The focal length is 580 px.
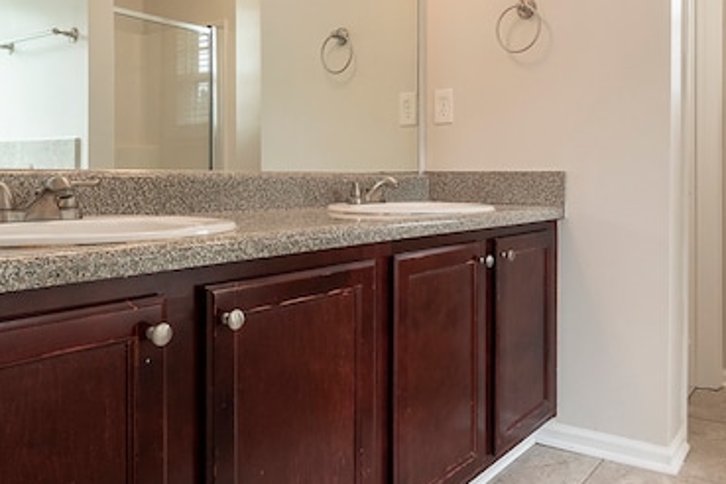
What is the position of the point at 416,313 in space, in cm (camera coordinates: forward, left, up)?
(140, -13, -17)

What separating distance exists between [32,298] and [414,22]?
1.77 metres

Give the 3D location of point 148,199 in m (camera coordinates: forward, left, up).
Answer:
(1.48, 0.49, 0.11)

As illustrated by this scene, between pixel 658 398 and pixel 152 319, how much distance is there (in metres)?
1.58

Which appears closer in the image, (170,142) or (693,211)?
(170,142)

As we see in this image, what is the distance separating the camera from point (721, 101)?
2357mm

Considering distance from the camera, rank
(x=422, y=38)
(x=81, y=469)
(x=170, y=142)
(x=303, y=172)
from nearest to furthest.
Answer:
(x=81, y=469) → (x=170, y=142) → (x=303, y=172) → (x=422, y=38)

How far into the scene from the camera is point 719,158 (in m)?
2.37

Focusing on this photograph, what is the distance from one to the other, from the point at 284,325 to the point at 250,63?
3.08 ft

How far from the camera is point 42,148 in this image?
4.45 feet

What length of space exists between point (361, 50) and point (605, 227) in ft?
3.51

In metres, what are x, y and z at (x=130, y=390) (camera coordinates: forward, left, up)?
(0.92, 0.32, -0.20)

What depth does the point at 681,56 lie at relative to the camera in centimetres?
179

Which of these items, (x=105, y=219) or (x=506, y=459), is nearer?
(x=105, y=219)

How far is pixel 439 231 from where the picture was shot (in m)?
1.43

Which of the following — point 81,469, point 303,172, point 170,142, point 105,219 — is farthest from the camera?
point 303,172

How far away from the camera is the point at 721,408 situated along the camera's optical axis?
7.49 ft

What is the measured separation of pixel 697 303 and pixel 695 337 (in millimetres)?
159

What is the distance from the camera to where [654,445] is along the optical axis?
183 cm

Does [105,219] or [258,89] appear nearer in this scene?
[105,219]

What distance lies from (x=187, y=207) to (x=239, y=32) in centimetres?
52

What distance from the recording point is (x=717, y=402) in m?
2.35

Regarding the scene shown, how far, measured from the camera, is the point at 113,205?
142cm
